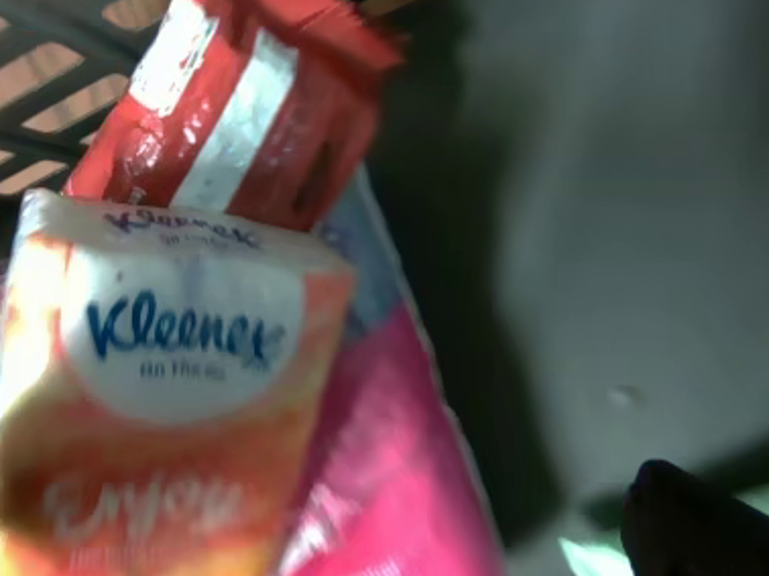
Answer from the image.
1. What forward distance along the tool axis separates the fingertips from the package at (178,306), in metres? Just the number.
0.011
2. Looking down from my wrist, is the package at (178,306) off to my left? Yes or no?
Yes.
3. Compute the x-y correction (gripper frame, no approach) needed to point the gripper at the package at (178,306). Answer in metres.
left 0.016 / up 0.026
